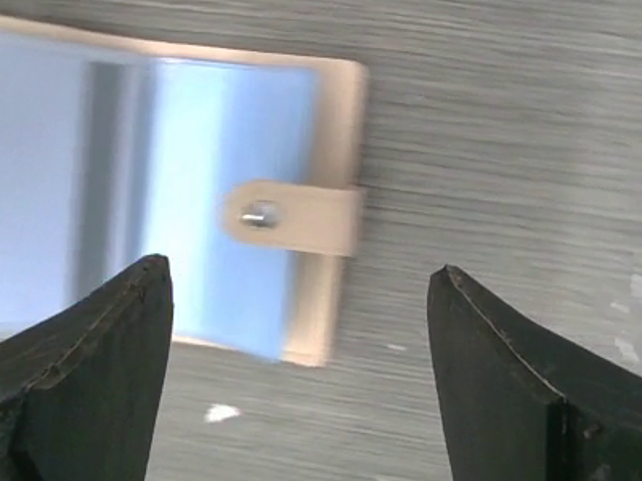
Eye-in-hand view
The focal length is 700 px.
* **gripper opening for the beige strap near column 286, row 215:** 0.8 in
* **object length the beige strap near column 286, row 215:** 1.6 in
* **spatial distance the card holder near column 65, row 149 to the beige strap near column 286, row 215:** 2.9 in
